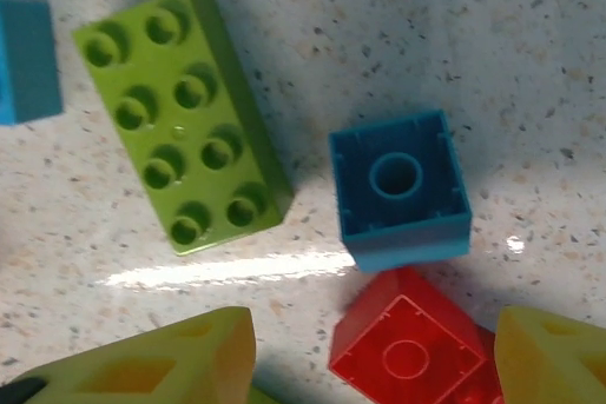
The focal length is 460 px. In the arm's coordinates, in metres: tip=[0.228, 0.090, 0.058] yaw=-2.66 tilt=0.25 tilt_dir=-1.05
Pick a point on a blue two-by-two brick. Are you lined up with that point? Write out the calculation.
Blue two-by-two brick: at (399, 187)
Spot straight below the gripper: (374, 269)
Offset right in the picture ≈ 0.006 m
Offset up in the picture ≈ 0.020 m
Picture right, in the arm's axes = (cos(yaw), sin(yaw)) = (cos(-2.66), sin(-2.66)) = (-0.886, -0.463)
Picture up, in the arm's axes = (-sin(yaw), cos(yaw)) = (0.463, -0.886)
Move = offset right * picture right + offset up * picture up = 0.006 * (-0.886, -0.463) + 0.020 * (0.463, -0.886) = (0.004, -0.020) m
New position = tip + move = (0.228, 0.090) + (0.004, -0.020) = (0.232, 0.070) m
Distance to move = sqrt(0.004^2 + (-0.020)^2) = 0.02040 m
Lined up (within 0.02 m)? 0.02040 >= 0.02, so no
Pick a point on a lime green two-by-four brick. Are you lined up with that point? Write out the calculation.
Lime green two-by-four brick: at (183, 118)
Spot straight below the gripper: (374, 269)
Offset right in the picture ≈ -0.047 m
Offset up in the picture ≈ 0.039 m
Picture right, in the arm's axes = (cos(yaw), sin(yaw)) = (cos(-2.66), sin(-2.66)) = (-0.886, -0.463)
Picture up, in the arm's axes = (-sin(yaw), cos(yaw)) = (0.463, -0.886)
Move = offset right * picture right + offset up * picture up = -0.047 * (-0.886, -0.463) + 0.039 * (0.463, -0.886) = (0.060, -0.013) m
New position = tip + move = (0.228, 0.090) + (0.060, -0.013) = (0.288, 0.077) m
Distance to move = sqrt(0.060^2 + (-0.013)^2) = 0.061 m
Lined up (within 0.02 m)? 0.061 >= 0.02, so no
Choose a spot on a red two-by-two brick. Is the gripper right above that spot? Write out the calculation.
Red two-by-two brick: at (406, 361)
Spot straight below the gripper: (374, 269)
Offset right in the picture ≈ 0.008 m
Offset up in the picture ≈ -0.028 m
Picture right, in the arm's axes = (cos(yaw), sin(yaw)) = (cos(-2.66), sin(-2.66)) = (-0.886, -0.463)
Picture up, in the arm's axes = (-sin(yaw), cos(yaw)) = (0.463, -0.886)
Move = offset right * picture right + offset up * picture up = 0.008 * (-0.886, -0.463) + (-0.028) * (0.463, -0.886) = (-0.020, 0.021) m
New position = tip + move = (0.228, 0.090) + (-0.020, 0.021) = (0.208, 0.111) m
Distance to move = sqrt((-0.020)^2 + 0.021^2) = 0.029 m
Lined up (within 0.02 m)? 0.029 >= 0.02, so no
